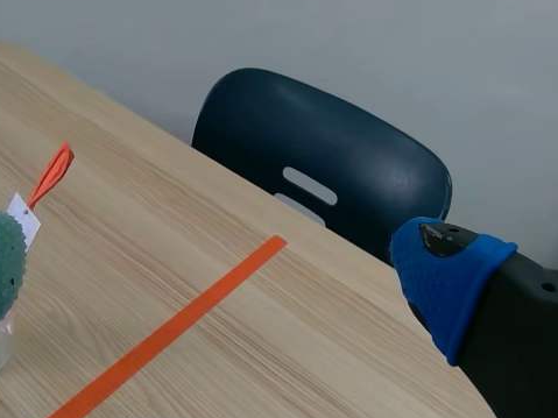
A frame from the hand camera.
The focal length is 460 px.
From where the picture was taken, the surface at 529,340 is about 7.8cm away.
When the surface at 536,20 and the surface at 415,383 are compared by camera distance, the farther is the surface at 536,20.
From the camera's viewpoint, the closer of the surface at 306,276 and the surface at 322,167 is the surface at 306,276.
